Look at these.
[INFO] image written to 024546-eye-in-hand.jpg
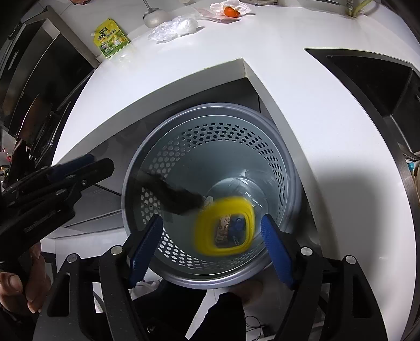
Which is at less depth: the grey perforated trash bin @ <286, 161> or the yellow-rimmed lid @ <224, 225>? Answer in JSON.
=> {"answer": "grey perforated trash bin"}
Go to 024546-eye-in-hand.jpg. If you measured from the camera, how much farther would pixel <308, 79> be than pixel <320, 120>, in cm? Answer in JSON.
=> {"answer_cm": 2.0}
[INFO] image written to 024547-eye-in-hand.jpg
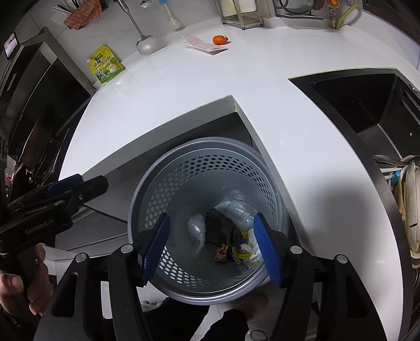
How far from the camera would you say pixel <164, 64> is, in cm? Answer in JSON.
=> {"answer_cm": 39.5}
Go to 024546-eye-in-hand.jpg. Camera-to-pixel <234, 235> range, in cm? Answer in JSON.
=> {"answer_cm": 38.9}
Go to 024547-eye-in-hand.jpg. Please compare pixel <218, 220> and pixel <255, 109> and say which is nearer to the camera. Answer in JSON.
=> {"answer": "pixel <255, 109>"}
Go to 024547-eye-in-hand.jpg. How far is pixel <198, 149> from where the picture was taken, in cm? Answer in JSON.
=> {"answer_cm": 29.5}
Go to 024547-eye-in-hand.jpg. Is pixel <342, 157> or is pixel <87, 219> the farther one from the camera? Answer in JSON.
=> {"answer": "pixel <87, 219>"}
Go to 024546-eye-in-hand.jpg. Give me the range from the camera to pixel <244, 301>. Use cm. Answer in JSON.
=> {"answer_cm": 60.5}
